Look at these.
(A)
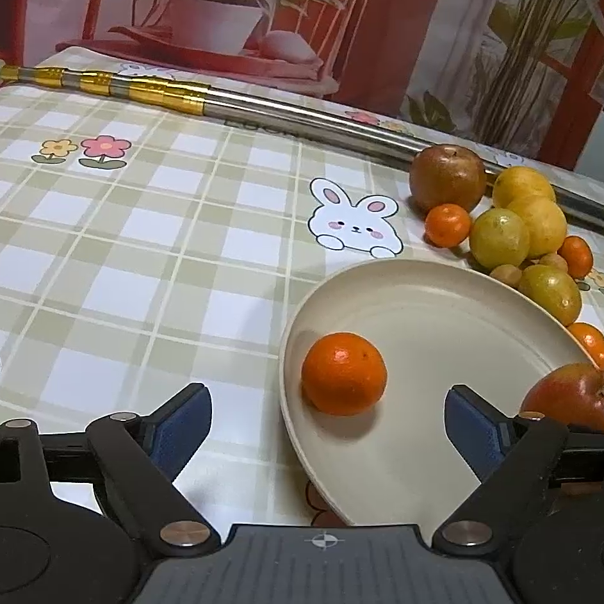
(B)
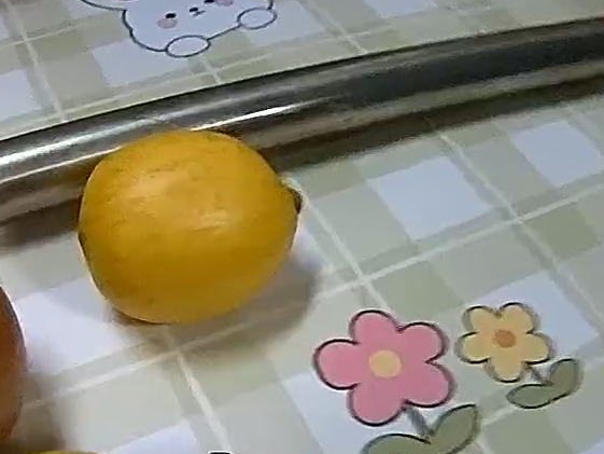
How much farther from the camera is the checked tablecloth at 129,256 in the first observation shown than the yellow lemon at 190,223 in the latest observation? 5.3 centimetres
